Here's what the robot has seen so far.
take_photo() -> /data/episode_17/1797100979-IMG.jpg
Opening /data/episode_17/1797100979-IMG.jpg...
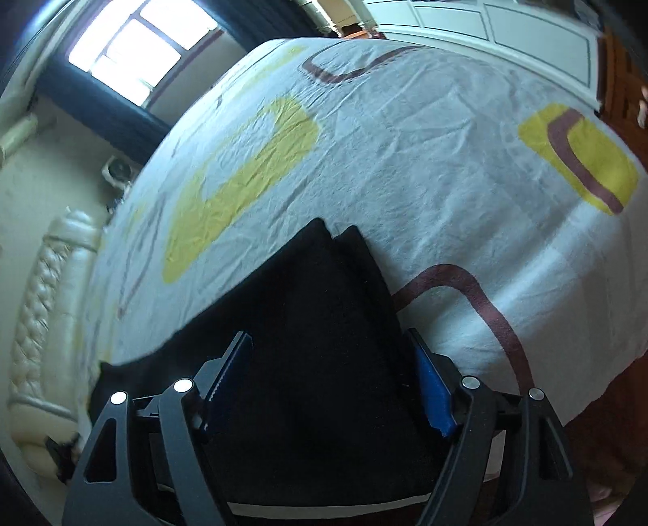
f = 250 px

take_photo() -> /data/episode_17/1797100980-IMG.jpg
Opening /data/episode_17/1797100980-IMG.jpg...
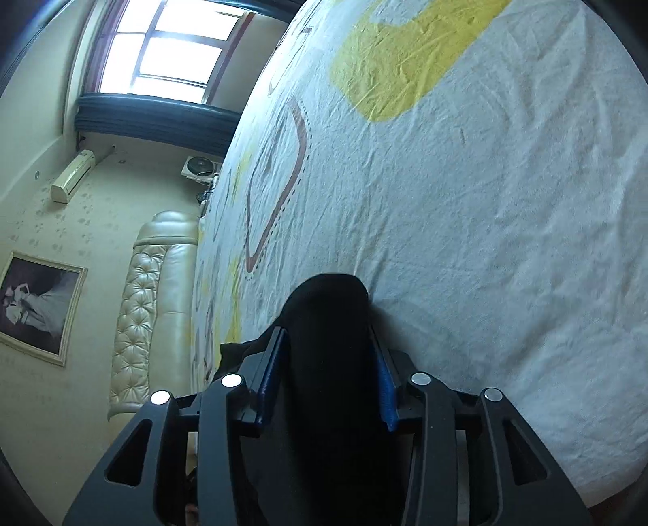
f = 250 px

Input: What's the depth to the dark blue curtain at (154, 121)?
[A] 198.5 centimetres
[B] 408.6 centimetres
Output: A
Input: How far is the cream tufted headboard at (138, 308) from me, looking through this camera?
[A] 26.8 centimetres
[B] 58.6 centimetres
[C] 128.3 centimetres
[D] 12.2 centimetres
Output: C
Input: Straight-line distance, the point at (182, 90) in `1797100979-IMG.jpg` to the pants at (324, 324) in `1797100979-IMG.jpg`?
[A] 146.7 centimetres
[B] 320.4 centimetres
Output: B
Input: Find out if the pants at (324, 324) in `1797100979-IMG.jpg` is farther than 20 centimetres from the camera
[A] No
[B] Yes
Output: A
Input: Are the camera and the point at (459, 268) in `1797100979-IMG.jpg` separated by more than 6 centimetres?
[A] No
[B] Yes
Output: B
